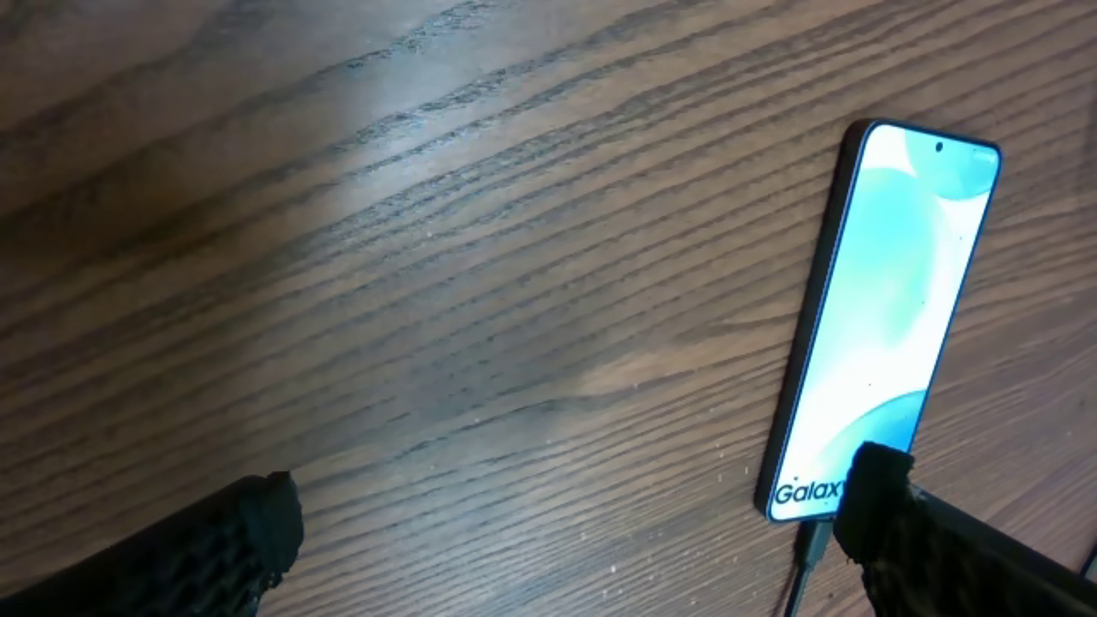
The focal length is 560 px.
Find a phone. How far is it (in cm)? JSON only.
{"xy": [916, 173], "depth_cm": 19.7}
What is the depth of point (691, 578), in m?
0.226
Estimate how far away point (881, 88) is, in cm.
19.2
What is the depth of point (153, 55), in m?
0.118
